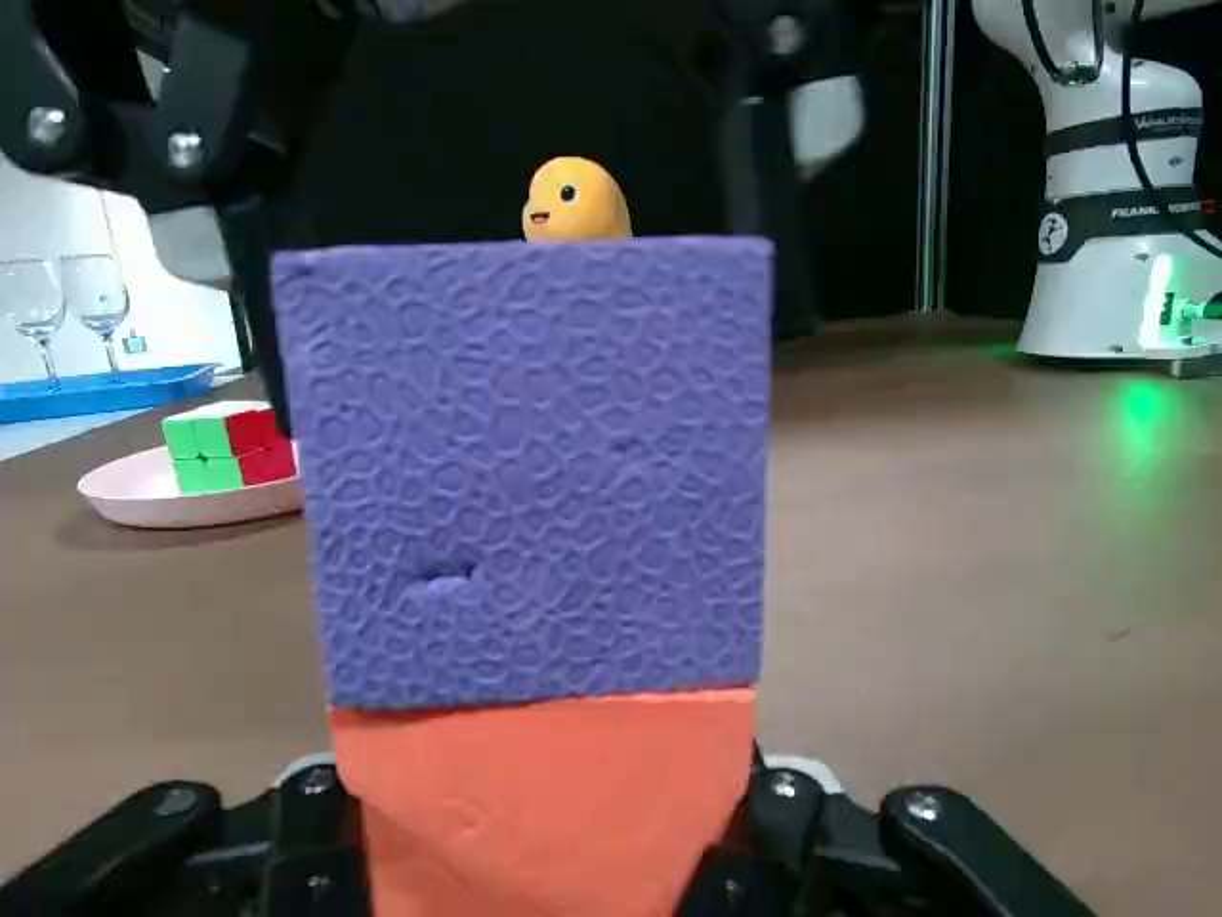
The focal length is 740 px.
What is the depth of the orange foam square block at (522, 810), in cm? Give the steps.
True span ≈ 5.1 cm
Opposite edges: (362, 820), (736, 799)
Span in pixels = √((736 - 362)² + (820 - 799)²) = 375 px
Depth = focal length × true span / span in pixels = 740 × 5.1 / 375 = 10.1 cm
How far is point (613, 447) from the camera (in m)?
0.088
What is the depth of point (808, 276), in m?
0.163
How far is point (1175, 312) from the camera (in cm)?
62.2
